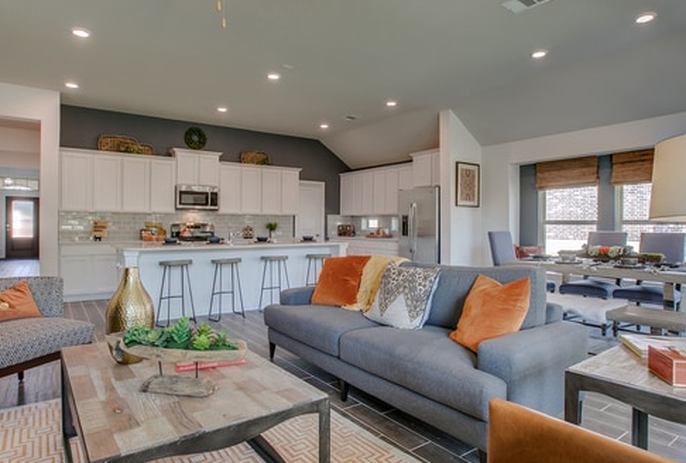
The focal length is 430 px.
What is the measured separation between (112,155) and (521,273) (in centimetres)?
650

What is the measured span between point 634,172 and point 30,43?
737 cm

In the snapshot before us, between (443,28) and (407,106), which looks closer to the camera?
(443,28)

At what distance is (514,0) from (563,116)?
2.96 m

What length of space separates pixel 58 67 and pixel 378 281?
4574 mm

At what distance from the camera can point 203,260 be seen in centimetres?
547

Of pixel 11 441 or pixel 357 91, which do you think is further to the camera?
pixel 357 91

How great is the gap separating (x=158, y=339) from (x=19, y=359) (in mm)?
1378

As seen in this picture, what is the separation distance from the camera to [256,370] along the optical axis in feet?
6.57

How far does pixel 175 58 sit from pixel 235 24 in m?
1.20

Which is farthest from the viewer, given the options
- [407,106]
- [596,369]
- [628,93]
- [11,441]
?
[407,106]

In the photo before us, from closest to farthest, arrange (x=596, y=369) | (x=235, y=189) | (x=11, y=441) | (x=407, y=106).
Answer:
(x=596, y=369), (x=11, y=441), (x=407, y=106), (x=235, y=189)

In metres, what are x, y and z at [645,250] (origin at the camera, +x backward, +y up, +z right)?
(-5.12, -0.23, 3.64)

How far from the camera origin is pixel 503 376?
2.03 meters

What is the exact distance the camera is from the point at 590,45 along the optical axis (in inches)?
173

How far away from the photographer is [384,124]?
773 centimetres

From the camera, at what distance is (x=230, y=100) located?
6458 mm

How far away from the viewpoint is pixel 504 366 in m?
2.03

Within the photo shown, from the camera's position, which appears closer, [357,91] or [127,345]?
[127,345]

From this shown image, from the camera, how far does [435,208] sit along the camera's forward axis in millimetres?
6955

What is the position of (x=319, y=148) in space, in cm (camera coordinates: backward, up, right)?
(-954, 184, -52)

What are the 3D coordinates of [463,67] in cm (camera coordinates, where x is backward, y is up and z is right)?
(-498, 192, 141)

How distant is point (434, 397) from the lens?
215 centimetres
